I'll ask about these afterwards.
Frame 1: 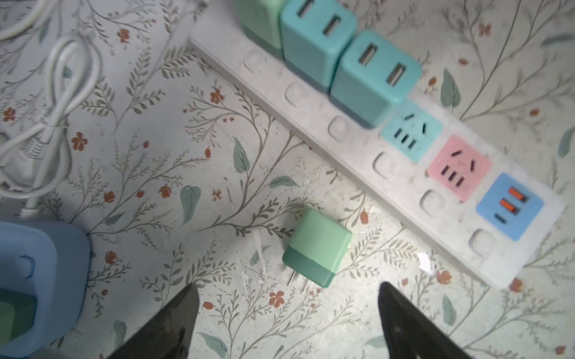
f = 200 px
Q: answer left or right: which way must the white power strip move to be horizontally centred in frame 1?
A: Left
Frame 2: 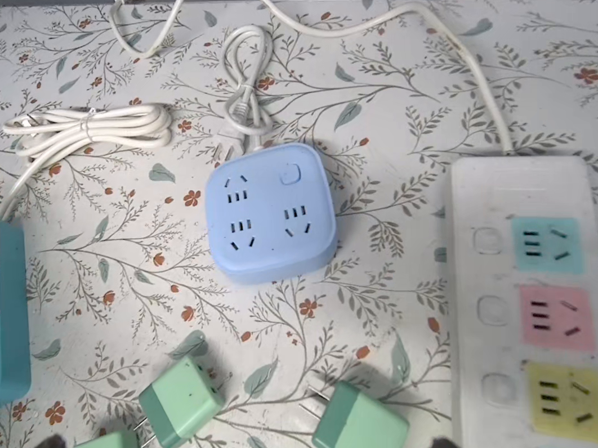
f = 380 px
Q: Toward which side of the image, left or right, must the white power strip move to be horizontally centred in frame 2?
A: Left
